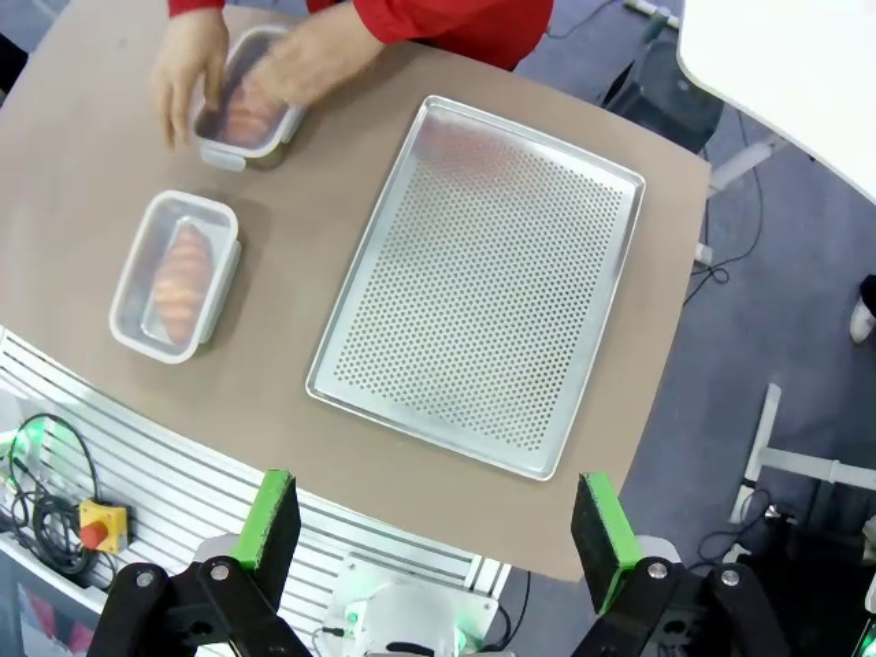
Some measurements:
Guess how far the tray seen at (479,281) is from the lens. Round it.
=> 58 cm.
In this image, is the tray seen at (479,281) narrower than 72 cm? Write 1 for yes and 0 for no.
=> 1
